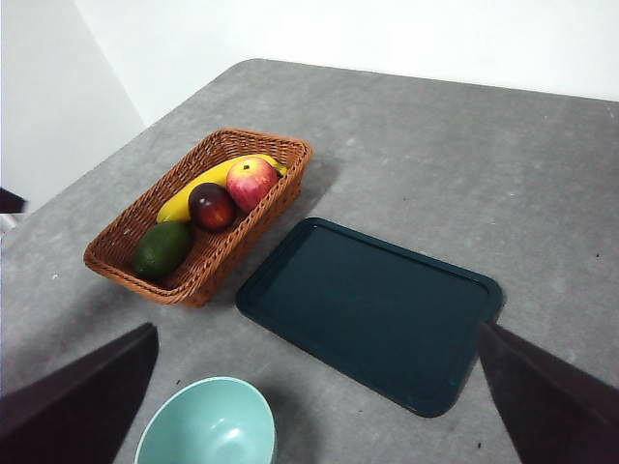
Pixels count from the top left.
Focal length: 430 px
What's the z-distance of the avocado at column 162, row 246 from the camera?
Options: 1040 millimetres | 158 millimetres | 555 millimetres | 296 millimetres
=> 555 millimetres
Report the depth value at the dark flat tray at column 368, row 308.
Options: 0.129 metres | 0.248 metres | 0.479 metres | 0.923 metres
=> 0.479 metres
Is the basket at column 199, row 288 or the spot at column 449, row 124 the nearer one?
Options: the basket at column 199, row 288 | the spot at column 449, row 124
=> the basket at column 199, row 288
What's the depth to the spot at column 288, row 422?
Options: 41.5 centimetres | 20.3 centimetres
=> 41.5 centimetres
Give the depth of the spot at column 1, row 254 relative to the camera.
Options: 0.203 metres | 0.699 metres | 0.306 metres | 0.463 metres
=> 0.699 metres
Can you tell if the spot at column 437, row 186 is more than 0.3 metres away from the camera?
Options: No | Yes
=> Yes
